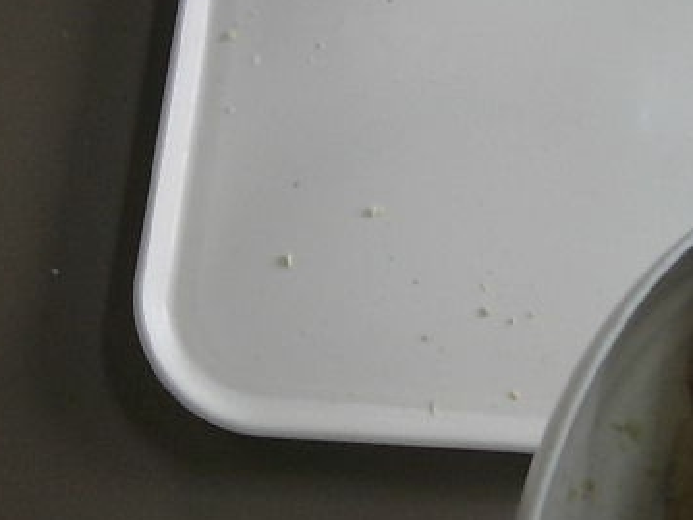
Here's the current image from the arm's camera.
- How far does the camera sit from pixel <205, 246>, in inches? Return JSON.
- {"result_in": 9.7}
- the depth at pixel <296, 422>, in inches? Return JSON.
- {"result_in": 9.3}
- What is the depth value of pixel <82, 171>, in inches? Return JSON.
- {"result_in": 9.6}
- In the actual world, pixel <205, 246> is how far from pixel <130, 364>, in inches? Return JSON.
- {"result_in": 1.4}
